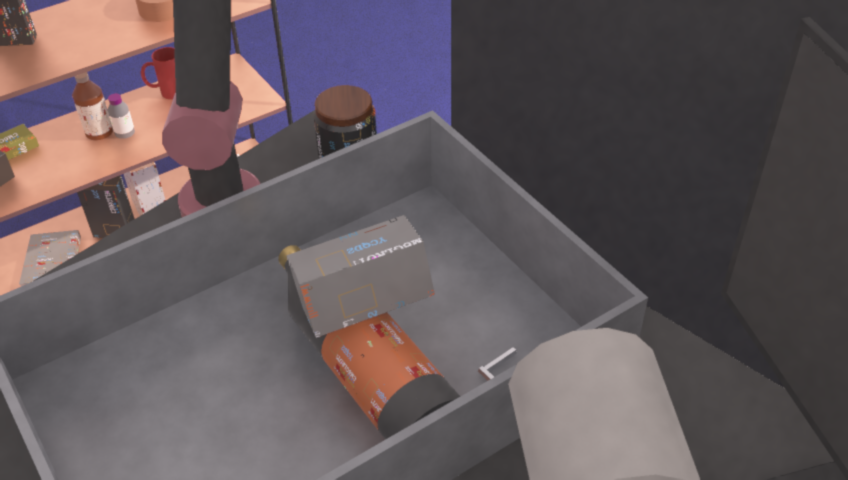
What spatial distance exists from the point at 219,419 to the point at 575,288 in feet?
1.402

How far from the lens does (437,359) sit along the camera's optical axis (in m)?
1.111

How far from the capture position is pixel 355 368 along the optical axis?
1013 millimetres

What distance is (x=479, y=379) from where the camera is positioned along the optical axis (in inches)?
42.91

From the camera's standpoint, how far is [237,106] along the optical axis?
47.35 inches

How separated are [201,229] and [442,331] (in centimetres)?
30.8

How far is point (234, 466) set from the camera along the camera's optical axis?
1015 millimetres

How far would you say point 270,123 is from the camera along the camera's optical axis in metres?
2.885

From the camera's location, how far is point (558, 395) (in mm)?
621

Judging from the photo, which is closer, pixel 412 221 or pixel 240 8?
pixel 412 221

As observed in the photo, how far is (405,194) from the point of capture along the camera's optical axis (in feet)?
4.292

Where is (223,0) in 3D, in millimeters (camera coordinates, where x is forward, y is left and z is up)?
(1056, 219, 262)

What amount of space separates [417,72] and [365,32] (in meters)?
0.294

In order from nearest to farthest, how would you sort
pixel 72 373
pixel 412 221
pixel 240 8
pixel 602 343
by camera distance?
1. pixel 602 343
2. pixel 72 373
3. pixel 412 221
4. pixel 240 8

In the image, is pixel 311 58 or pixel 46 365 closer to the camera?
pixel 46 365

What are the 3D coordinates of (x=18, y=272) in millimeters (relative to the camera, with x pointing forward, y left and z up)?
(2445, 1026, -82)

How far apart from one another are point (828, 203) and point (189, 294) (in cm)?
73.8
